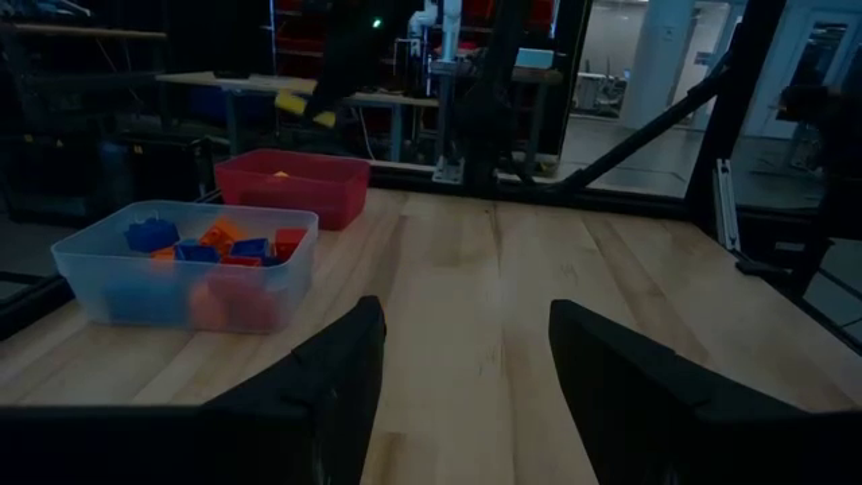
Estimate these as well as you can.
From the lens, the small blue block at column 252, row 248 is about 40.4 centimetres away.
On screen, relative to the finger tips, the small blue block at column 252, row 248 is higher.
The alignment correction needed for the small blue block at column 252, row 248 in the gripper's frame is 18.0 centimetres left and 8.4 centimetres down.
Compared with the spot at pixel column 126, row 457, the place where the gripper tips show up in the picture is higher.
